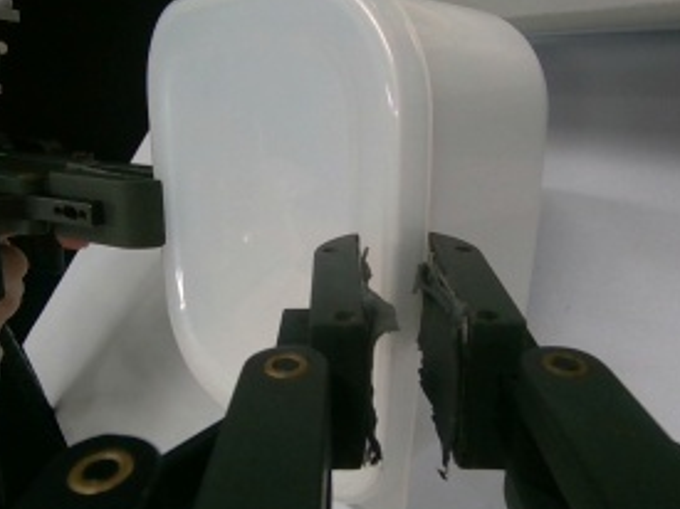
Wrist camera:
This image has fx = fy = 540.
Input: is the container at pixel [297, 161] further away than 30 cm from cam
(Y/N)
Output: N
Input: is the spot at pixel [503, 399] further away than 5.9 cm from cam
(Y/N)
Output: Y
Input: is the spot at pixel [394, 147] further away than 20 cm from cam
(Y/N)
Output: N
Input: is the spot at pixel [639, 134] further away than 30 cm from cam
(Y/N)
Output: N
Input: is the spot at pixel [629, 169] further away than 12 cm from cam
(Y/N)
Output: Y
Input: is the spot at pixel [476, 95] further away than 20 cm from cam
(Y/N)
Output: N
